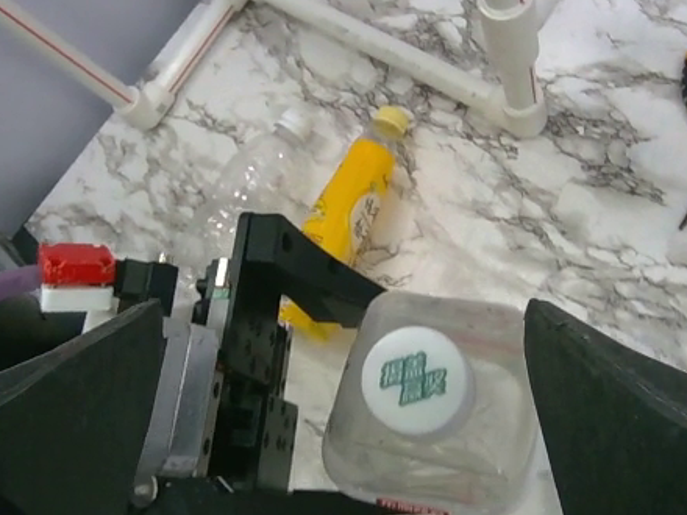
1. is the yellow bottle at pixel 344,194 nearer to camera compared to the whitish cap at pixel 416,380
no
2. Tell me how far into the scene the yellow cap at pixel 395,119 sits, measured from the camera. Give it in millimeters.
536
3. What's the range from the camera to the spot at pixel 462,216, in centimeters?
52
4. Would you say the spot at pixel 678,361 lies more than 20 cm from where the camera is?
yes
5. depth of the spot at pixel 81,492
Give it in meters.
0.11
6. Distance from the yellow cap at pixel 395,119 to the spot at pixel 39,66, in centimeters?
40
